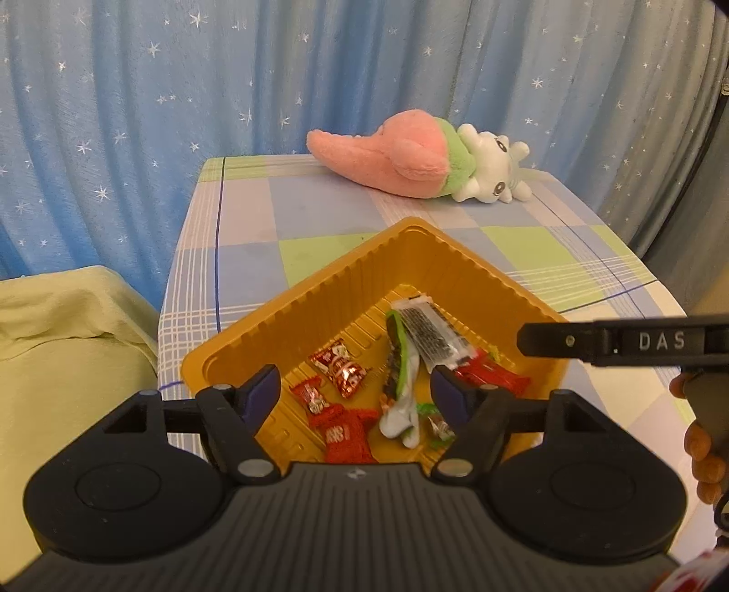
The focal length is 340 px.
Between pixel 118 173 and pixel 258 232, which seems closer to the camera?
pixel 258 232

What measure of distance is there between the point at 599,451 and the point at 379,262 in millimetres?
277

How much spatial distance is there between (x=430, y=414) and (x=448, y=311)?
129mm

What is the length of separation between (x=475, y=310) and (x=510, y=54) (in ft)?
2.150

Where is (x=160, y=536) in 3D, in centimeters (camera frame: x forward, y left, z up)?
(3.7, 3.2, -4.0)

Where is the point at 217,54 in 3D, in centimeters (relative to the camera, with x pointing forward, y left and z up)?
(45.0, 24.0, 40.6)

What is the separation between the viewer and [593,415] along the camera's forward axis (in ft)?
0.231

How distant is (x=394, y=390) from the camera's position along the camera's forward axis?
25.5 centimetres

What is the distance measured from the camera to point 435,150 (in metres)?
0.431

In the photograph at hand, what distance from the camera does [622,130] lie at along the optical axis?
27.59 inches

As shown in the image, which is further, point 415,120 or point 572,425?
point 415,120

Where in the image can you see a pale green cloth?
(59, 328)

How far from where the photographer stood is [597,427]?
6.7cm

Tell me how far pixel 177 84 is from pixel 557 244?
725mm

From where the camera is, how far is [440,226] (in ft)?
1.559

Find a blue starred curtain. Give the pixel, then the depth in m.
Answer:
(182, 91), 0.482 m

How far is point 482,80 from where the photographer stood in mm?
642

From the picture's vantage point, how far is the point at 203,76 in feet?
1.551

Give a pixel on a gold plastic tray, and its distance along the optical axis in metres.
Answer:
[319, 296], 0.275 metres

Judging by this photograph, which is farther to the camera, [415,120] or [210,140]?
[210,140]
